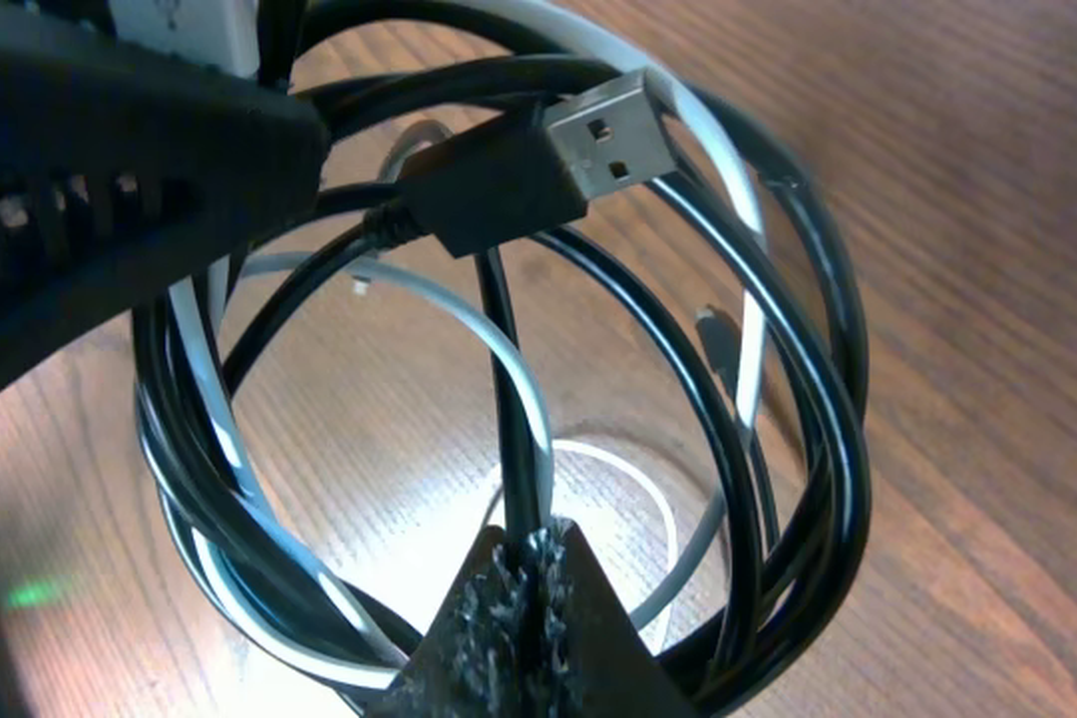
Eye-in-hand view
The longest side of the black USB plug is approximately three centimetres.
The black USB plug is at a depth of eight centimetres.
